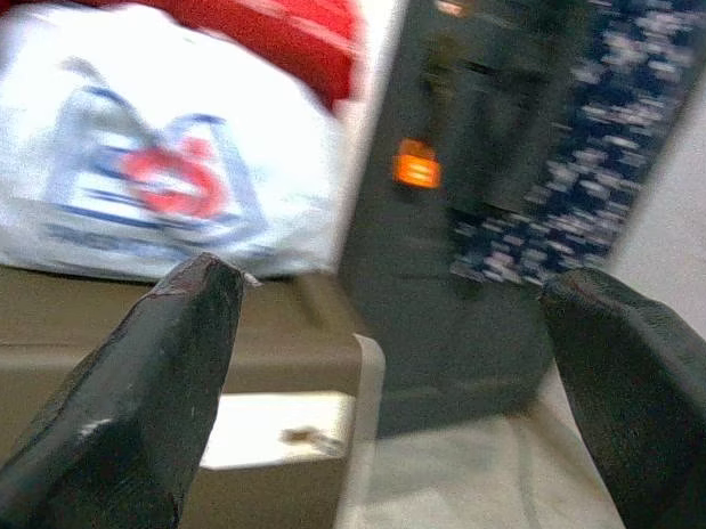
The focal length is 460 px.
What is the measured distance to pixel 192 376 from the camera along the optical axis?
2.89 inches

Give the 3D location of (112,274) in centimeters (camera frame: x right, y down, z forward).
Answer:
(-19.5, 0.8, 37.4)

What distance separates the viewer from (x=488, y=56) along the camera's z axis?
824mm

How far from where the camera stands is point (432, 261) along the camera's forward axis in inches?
39.51

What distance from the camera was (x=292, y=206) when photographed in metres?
0.41

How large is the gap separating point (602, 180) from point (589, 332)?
3.497 feet

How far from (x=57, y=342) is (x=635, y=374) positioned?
1.034 ft

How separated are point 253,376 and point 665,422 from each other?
11.40 inches

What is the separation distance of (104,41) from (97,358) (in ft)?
1.24

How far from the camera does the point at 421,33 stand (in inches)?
30.11

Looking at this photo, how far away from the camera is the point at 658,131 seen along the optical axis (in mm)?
1006

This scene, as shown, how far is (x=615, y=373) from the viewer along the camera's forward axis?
7.5cm

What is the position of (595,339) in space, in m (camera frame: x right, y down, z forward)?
(0.042, 0.013, 0.081)

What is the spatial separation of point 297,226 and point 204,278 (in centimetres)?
33.9

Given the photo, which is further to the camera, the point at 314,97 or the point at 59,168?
the point at 314,97

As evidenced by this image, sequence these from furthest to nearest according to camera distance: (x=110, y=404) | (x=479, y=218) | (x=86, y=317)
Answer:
(x=479, y=218) > (x=86, y=317) > (x=110, y=404)

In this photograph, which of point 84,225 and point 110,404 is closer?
point 110,404

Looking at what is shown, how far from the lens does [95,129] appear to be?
0.35 m

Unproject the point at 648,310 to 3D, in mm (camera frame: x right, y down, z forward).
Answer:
(47, 7, 73)

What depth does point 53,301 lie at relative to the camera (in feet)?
1.10

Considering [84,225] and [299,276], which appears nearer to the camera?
[84,225]

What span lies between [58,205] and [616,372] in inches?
14.91

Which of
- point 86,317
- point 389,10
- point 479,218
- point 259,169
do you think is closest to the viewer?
point 86,317
